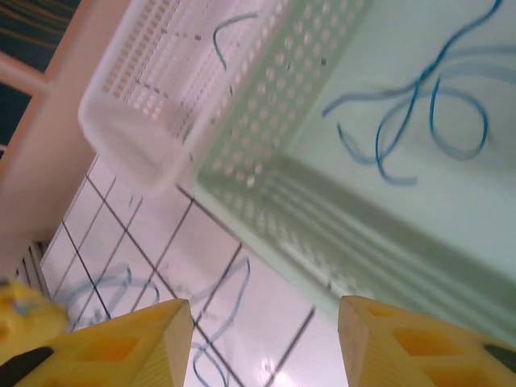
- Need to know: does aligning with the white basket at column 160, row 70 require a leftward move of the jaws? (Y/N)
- Y
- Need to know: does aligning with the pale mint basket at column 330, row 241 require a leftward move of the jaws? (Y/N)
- N
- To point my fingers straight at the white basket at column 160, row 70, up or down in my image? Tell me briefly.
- Needs to go up.
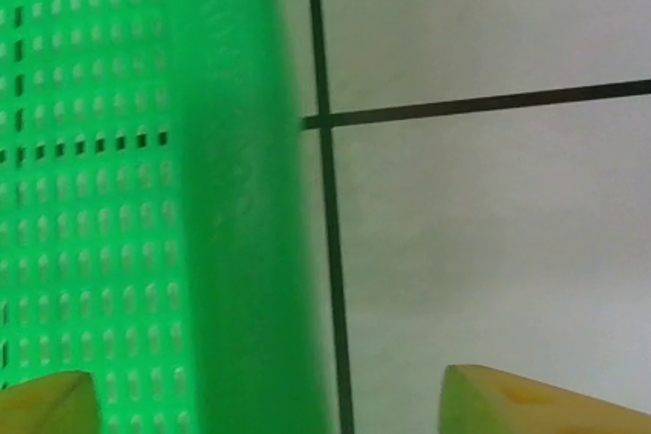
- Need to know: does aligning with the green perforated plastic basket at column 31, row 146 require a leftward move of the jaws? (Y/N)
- Y
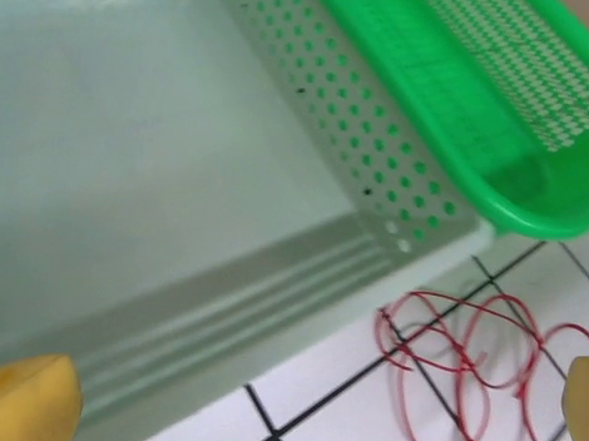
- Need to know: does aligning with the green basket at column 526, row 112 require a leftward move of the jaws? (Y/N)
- N
